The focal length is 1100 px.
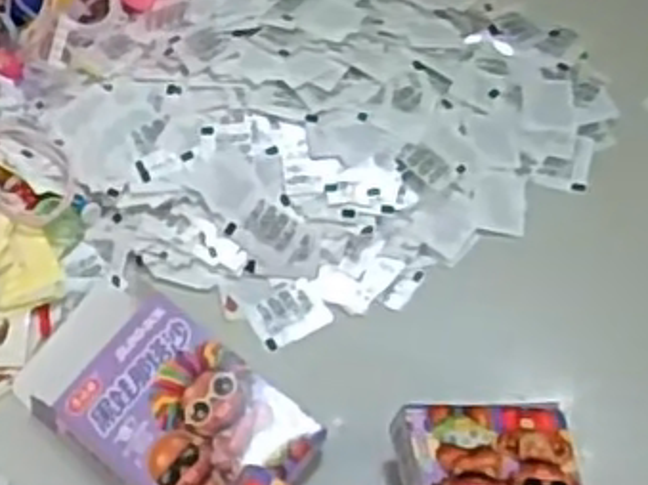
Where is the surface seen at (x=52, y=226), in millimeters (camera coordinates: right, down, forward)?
(-126, -7, 497)

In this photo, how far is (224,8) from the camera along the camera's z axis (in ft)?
1.767

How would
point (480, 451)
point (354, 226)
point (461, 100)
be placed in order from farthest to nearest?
point (461, 100) → point (354, 226) → point (480, 451)

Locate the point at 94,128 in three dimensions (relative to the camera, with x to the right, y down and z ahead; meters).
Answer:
(-0.109, -0.054, 0.510)

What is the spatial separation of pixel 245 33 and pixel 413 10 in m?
0.089

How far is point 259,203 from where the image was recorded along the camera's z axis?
1.622 feet

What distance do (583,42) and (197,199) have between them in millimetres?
213

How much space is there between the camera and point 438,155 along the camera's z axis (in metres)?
0.507

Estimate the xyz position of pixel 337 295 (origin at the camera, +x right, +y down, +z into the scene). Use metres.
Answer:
(0.005, 0.023, 0.490)

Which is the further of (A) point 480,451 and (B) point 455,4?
(B) point 455,4

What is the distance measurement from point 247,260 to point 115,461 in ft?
0.368

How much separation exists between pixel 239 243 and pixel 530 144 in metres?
0.147

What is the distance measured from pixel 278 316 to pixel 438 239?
80mm

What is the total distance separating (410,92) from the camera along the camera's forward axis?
522mm

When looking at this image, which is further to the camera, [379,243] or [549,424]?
[379,243]

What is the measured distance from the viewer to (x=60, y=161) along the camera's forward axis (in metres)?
0.503

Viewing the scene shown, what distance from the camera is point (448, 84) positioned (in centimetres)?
54.4

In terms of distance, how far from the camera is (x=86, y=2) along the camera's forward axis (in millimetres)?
552

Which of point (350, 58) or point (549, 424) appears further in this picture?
point (350, 58)

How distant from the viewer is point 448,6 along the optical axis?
1.861 feet

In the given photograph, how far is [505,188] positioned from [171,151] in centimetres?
15.3

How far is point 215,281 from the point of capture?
0.490 metres

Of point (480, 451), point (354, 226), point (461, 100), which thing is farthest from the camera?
point (461, 100)
